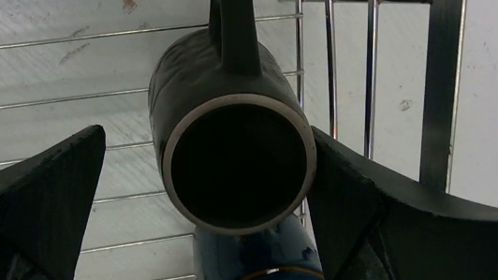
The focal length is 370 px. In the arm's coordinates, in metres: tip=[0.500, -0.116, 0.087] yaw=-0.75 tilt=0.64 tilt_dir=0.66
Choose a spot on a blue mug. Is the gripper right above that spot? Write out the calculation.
Blue mug: pixel (264, 272)
Going straight down, the gripper lands at: (197, 154)
Error right in the image: about 0.026 m
Error up in the image: about -0.048 m
Image right, in the arm's axes = (cos(yaw), sin(yaw)) = (cos(-0.75), sin(-0.75)) = (0.732, -0.682)
Image up, in the arm's axes = (-sin(yaw), cos(yaw)) = (0.682, 0.732)
Move = error right * image right + error up * image up = 0.026 * (0.732, -0.682) + (-0.048) * (0.682, 0.732) = (-0.014, -0.053) m
Goal = tip + move = (0.500, -0.116) + (-0.014, -0.053) = (0.486, -0.169) m
Distance to move = sqrt((-0.014)^2 + (-0.053)^2) = 0.055 m
Lined up (within 0.02 m)? 0.055 >= 0.02, so no
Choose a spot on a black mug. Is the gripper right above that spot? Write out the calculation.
Black mug: pixel (235, 147)
Going straight down, the gripper lands at: (197, 154)
Error right in the image: about 0.010 m
Error up in the image: about 0.013 m
Image right, in the arm's axes = (cos(yaw), sin(yaw)) = (cos(-0.75), sin(-0.75)) = (0.732, -0.682)
Image up, in the arm's axes = (-sin(yaw), cos(yaw)) = (0.682, 0.732)
Move = error right * image right + error up * image up = 0.010 * (0.732, -0.682) + 0.013 * (0.682, 0.732) = (0.016, 0.003) m
Goal = tip + move = (0.500, -0.116) + (0.016, 0.003) = (0.516, -0.113) m
Distance to move = sqrt(0.016^2 + 0.003^2) = 0.016 m
Lined up (within 0.02 m)? 0.016 < 0.02, so yes
